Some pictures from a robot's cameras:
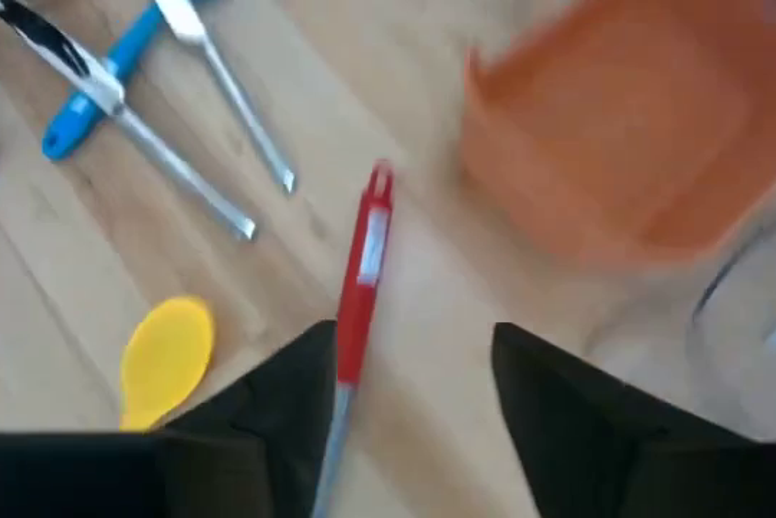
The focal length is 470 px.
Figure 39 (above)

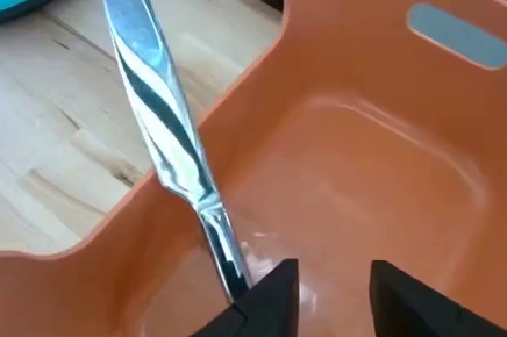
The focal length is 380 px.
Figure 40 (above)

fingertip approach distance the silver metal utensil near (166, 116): 31 mm
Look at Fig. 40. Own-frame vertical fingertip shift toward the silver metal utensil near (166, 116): up
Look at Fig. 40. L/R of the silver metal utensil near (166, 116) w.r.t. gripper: left
